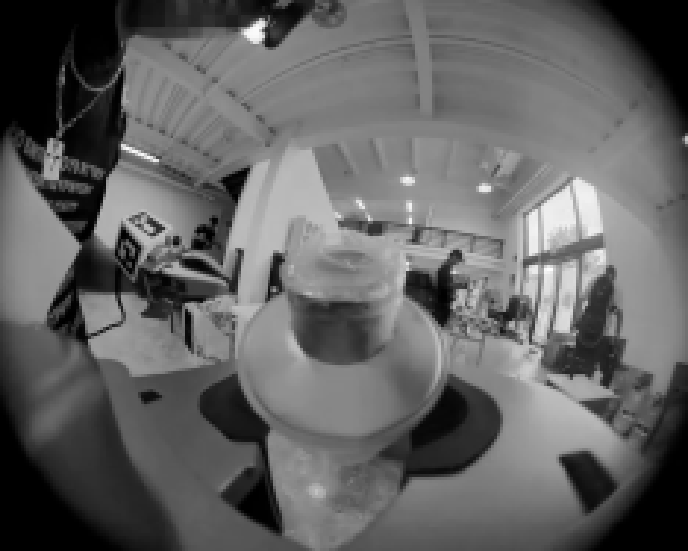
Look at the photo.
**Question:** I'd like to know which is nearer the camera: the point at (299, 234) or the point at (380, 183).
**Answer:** the point at (299, 234)

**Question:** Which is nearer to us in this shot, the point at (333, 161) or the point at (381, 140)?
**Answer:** the point at (381, 140)

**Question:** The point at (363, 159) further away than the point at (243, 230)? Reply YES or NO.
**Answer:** YES

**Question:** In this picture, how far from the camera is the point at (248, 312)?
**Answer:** 1.2 m

